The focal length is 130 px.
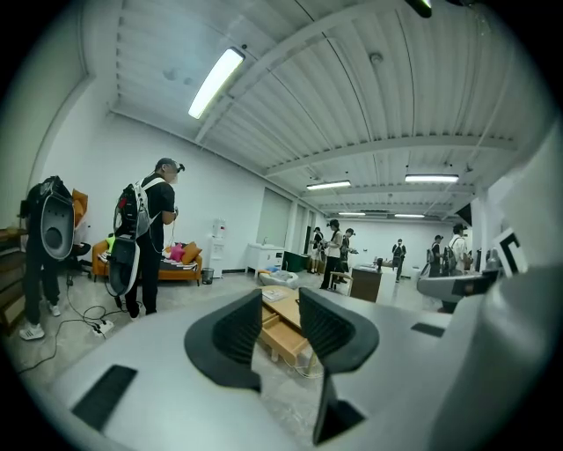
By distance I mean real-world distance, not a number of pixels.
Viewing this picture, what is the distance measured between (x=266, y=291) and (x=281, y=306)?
11.03 inches

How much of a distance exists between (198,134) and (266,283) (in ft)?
10.54

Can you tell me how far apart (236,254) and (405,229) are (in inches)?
248.82

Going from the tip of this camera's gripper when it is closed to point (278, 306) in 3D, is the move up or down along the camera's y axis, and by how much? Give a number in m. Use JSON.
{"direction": "down", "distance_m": 0.684}

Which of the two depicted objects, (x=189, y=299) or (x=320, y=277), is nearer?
(x=189, y=299)

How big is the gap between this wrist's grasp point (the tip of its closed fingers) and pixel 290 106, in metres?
2.21

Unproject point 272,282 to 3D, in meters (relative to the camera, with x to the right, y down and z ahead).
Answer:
(-0.173, 1.158, 2.550)

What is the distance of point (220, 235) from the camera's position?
2628 mm

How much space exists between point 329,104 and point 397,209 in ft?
15.54

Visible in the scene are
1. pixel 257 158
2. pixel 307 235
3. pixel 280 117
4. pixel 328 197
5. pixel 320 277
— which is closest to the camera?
pixel 280 117

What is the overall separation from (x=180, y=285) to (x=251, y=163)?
305.5 centimetres

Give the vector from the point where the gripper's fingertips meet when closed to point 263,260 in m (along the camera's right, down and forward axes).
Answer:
(-0.445, 0.838, 3.150)

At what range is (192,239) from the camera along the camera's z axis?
2.41 m

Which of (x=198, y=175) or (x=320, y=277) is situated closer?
(x=198, y=175)

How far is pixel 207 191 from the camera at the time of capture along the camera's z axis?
2.62m

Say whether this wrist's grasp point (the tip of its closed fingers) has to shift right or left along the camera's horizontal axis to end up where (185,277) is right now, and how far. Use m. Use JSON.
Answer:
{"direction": "left", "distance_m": 1.509}

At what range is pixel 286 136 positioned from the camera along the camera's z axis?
7.143 feet

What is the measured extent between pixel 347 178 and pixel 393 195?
188.4cm

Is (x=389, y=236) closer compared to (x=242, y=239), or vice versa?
(x=242, y=239)

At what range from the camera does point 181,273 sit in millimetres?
1703

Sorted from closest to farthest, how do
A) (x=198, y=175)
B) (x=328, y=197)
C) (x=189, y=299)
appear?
(x=189, y=299), (x=198, y=175), (x=328, y=197)

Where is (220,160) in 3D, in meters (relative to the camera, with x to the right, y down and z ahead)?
(-1.413, -1.500, 2.781)

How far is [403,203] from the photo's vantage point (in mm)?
3899

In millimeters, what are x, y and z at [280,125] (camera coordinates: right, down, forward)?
(-11, -1644, 1903)

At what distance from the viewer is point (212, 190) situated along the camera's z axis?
2700 mm

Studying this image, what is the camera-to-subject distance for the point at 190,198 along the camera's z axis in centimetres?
236.2

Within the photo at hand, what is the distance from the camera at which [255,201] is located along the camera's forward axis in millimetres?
3625
